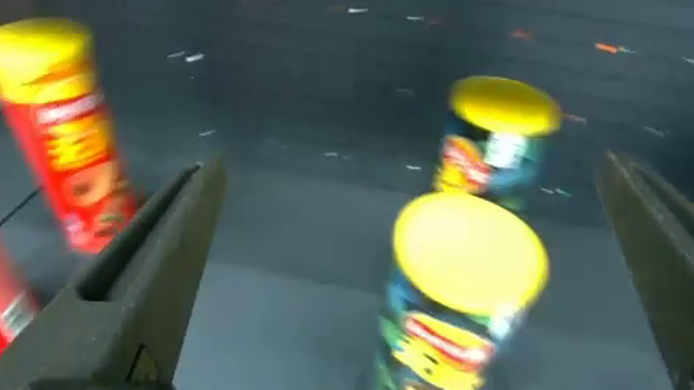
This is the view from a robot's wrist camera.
(1) Let me know the depth of the point at [351, 24]. Measure in inches.
Solution: 17.9
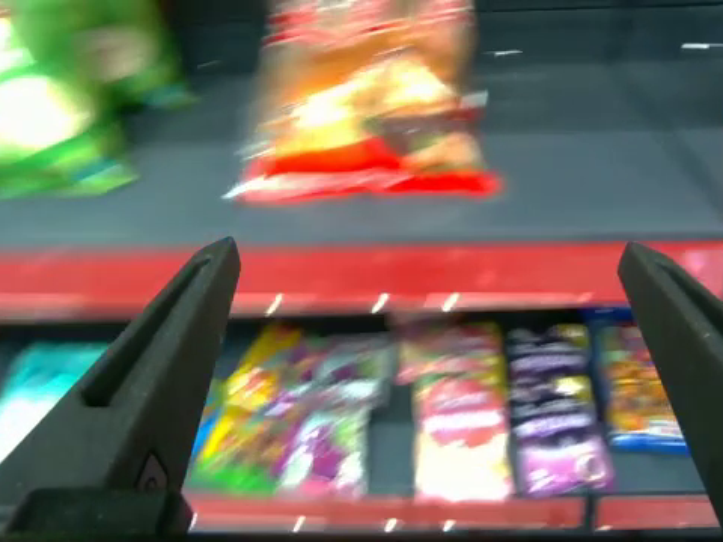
(2) Let me know the depth of the red bags at [366, 113]. Measure in inches.
Solution: 13.3
